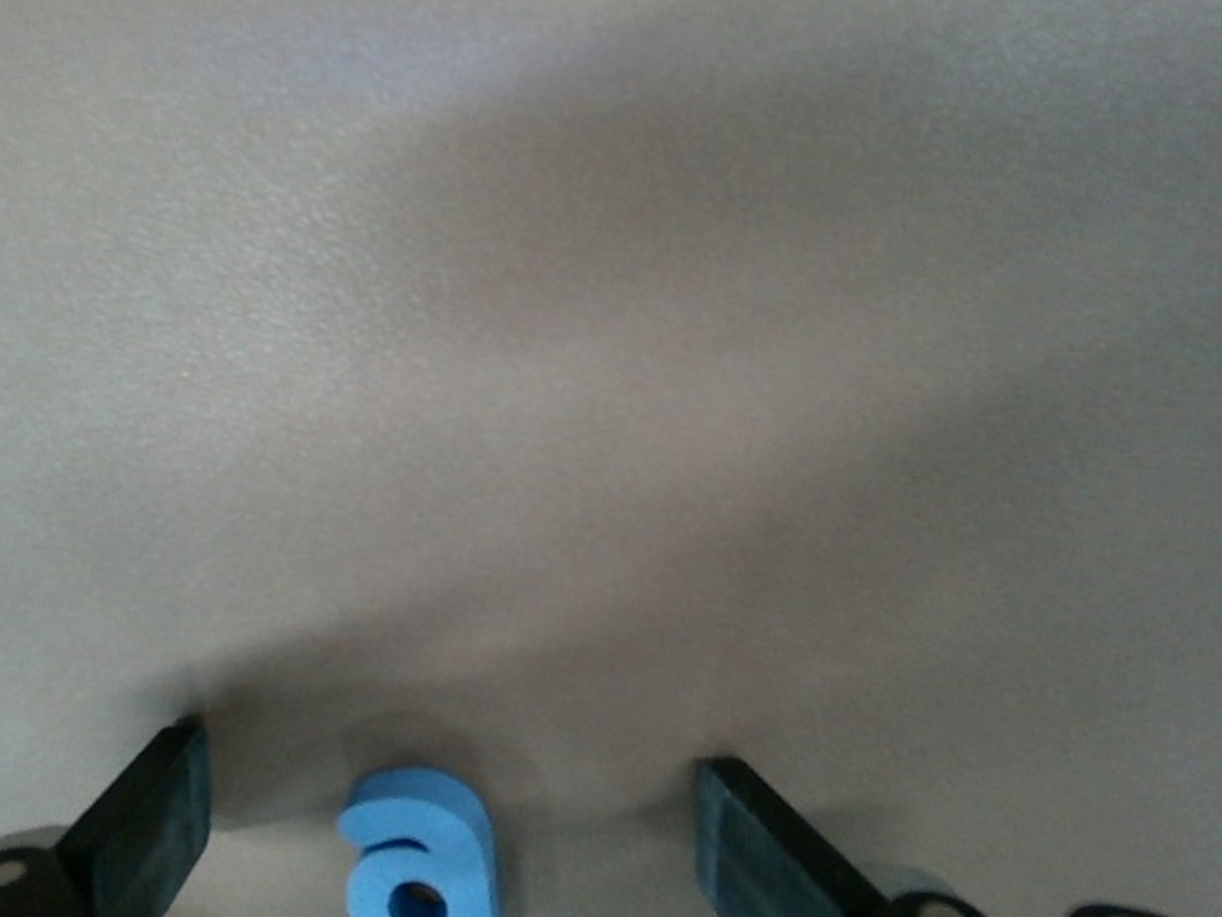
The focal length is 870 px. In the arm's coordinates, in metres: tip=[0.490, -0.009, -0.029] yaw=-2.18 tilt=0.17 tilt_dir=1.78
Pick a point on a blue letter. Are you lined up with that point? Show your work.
Blue letter: at (426, 871)
Spot straight below the gripper: (462, 776)
Offset right in the image ≈ -0.001 m
Offset up in the image ≈ 0.000 m
Image right, in the arm's axes = (cos(yaw), sin(yaw)) = (cos(-2.18), sin(-2.18)) = (-0.572, -0.820)
Image up, in the arm's axes = (-sin(yaw), cos(yaw)) = (0.820, -0.572)
Move = offset right × image right + offset up × image up = -0.001 × (-0.572, -0.820) + 0.000 × (0.820, -0.572) = (0.001, 0.001) m
Goal = tip + move = (0.490, -0.009) + (0.001, 0.001) = (0.491, -0.008) m
Length of the move = √(0.001² + 0.001²) = 0.001 m
Lined up (within 0.02 m)? 0.001 < 0.02, so yes
